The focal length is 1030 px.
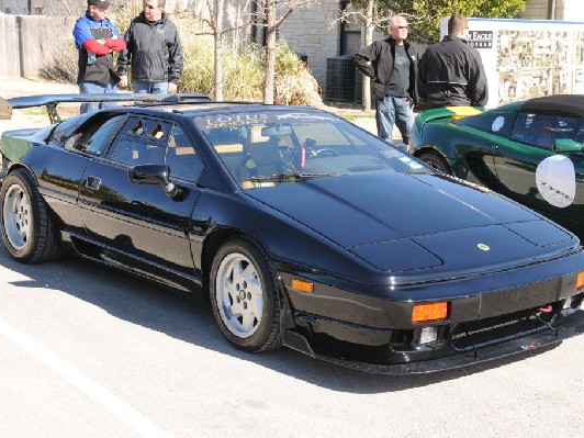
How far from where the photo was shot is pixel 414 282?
4786 mm

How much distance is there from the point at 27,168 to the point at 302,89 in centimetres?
1236

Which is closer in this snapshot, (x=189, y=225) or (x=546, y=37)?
(x=189, y=225)

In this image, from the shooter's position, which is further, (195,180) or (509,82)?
(509,82)

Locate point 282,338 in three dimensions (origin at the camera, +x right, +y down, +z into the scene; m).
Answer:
(-0.05, 0.61, 5.20)

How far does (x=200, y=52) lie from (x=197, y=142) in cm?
1311

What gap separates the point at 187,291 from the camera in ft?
19.6

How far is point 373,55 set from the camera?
1129cm

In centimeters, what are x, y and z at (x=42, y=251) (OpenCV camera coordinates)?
(-180, 24, 737)

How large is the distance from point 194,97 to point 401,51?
157 inches

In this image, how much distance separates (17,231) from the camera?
763 centimetres

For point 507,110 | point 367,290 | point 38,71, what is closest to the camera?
point 367,290

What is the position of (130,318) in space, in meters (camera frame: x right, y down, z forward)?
(-0.98, 0.60, 6.20)

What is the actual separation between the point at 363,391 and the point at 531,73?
11559 millimetres

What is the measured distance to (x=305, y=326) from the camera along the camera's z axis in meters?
5.05

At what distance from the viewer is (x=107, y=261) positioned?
22.0 ft

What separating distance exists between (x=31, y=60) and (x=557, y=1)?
14.5m

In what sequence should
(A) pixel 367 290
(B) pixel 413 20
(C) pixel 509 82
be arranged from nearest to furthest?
(A) pixel 367 290 → (C) pixel 509 82 → (B) pixel 413 20

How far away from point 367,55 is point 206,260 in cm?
605

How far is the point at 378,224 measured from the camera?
5261 mm

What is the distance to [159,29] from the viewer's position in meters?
11.3

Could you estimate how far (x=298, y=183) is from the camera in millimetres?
5805

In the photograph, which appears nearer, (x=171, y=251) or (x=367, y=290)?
(x=367, y=290)
